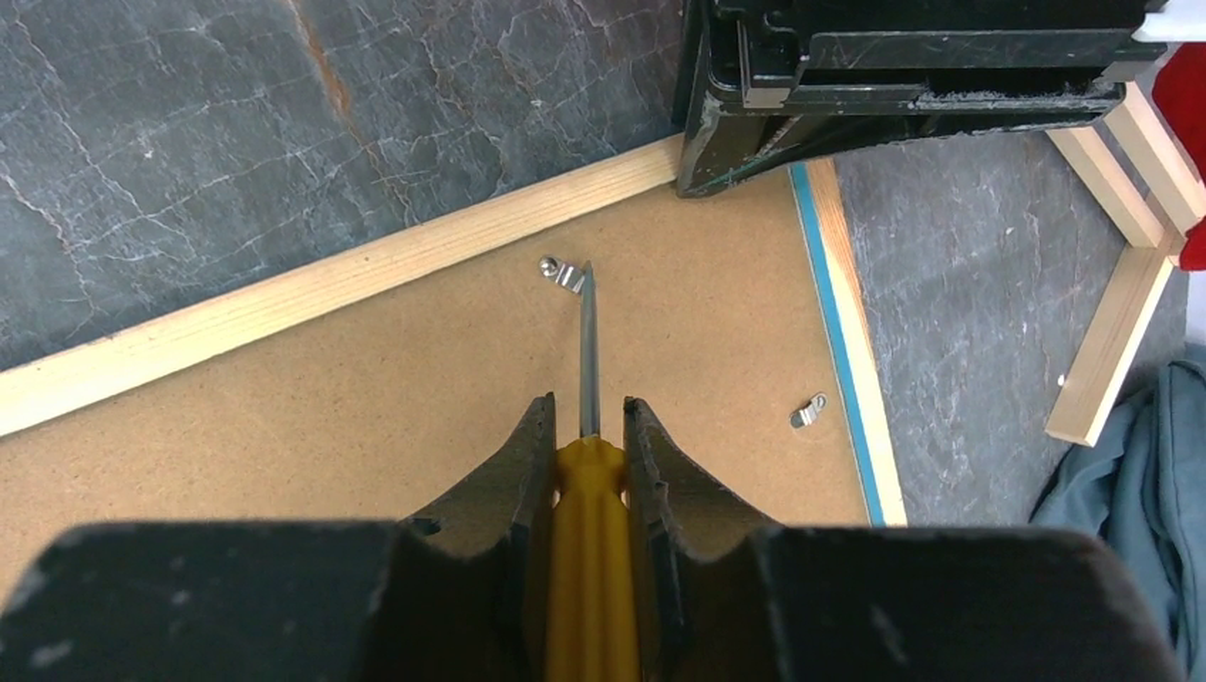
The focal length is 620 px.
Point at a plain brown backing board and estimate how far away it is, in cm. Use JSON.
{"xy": [356, 412], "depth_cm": 19.5}
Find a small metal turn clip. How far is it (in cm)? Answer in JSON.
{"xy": [566, 274], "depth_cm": 21.9}
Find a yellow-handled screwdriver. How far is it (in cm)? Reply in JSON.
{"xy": [589, 526], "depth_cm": 10.6}
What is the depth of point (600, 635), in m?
0.09
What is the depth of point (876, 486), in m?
0.29
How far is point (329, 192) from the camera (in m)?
0.19
